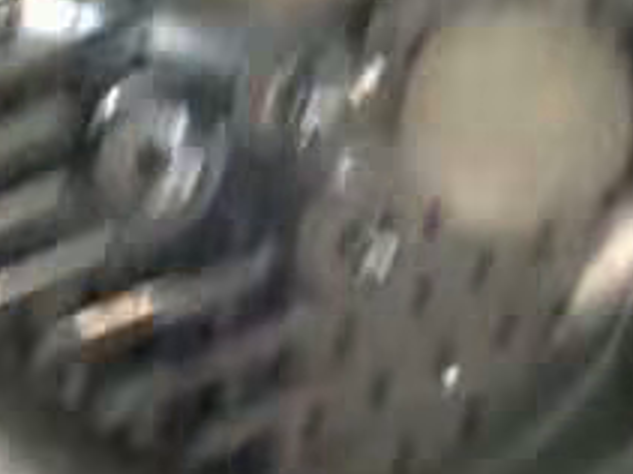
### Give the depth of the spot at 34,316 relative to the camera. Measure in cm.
about 31.8 centimetres

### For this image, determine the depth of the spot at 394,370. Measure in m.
about 0.344 metres

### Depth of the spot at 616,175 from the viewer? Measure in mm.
about 339 millimetres

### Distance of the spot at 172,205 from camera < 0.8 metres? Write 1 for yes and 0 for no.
1

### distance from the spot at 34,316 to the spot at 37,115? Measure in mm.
about 69 millimetres

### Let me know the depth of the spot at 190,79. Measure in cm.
about 34.1 centimetres

